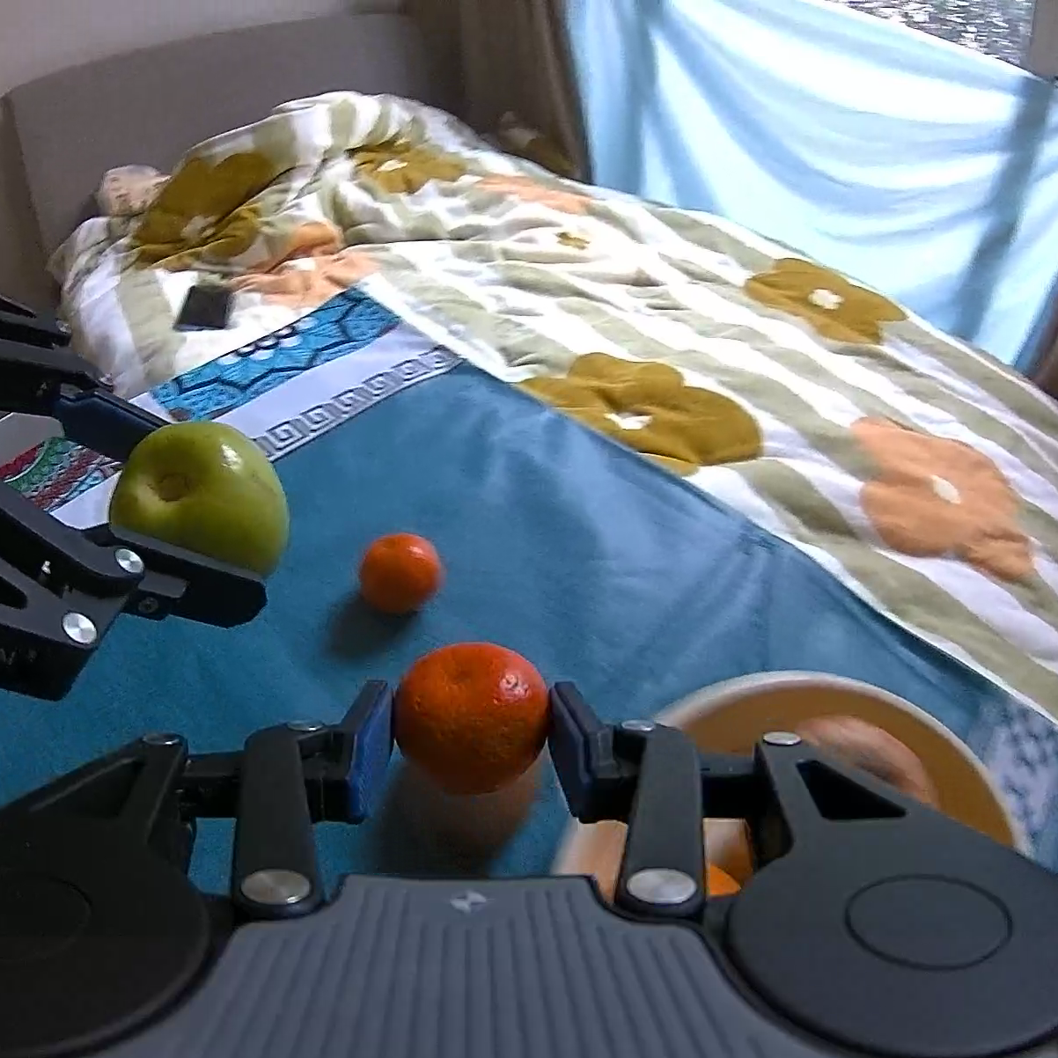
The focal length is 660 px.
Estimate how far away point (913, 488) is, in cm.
64.6
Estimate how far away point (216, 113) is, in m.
1.128
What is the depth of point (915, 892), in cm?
4.7
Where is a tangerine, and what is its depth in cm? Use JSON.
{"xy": [473, 705], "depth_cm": 12.2}
